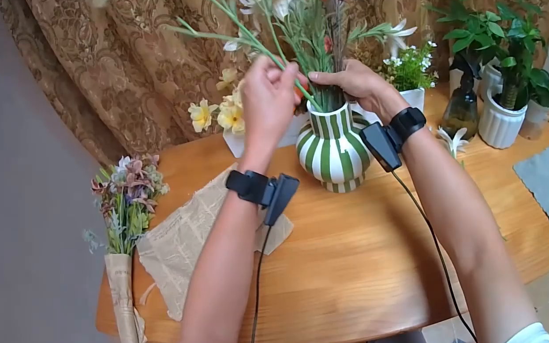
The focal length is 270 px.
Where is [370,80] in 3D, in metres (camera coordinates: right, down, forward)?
(0.136, -0.131, 0.357)

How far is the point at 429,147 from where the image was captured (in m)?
0.310

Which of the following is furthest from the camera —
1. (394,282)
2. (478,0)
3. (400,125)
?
(478,0)

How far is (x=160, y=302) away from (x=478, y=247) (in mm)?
607

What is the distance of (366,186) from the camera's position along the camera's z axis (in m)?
0.551

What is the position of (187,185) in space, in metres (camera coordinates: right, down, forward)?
(-0.244, 0.040, 0.733)

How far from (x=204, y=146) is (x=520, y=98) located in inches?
33.50

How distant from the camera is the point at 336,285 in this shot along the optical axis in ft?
1.428

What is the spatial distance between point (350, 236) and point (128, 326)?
1.719 ft

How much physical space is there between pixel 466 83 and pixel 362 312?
19.26 inches

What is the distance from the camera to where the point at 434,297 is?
0.367 metres

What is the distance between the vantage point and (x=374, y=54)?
824 mm

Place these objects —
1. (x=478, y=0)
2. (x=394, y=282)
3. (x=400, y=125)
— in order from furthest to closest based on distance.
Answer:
(x=478, y=0)
(x=394, y=282)
(x=400, y=125)

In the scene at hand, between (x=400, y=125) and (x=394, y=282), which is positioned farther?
(x=394, y=282)

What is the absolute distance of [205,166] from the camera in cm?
77.4

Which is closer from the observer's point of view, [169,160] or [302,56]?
[302,56]

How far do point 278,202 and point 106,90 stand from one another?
98.2 cm

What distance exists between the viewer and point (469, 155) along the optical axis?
19.80 inches

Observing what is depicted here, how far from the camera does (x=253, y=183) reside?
1.073 ft

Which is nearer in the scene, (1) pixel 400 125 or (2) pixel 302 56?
(1) pixel 400 125

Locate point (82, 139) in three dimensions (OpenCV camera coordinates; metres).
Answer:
(-0.901, -0.136, 1.032)

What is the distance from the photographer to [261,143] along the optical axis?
1.091ft

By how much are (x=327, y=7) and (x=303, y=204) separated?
0.386 m
